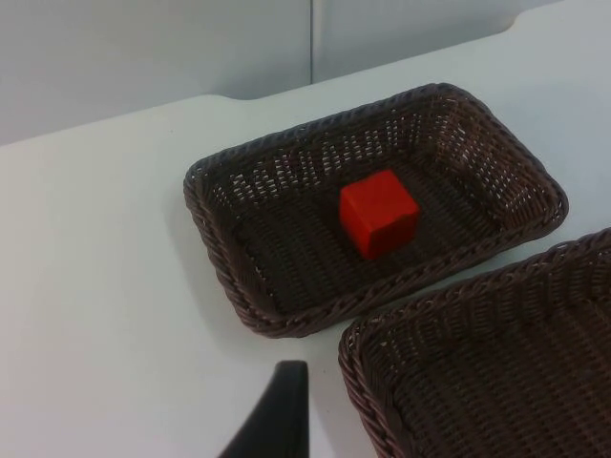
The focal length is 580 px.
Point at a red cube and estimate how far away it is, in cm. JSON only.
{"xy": [378, 210], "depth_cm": 48.4}
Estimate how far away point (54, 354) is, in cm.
48.4
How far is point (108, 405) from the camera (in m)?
0.46
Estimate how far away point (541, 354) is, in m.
0.47
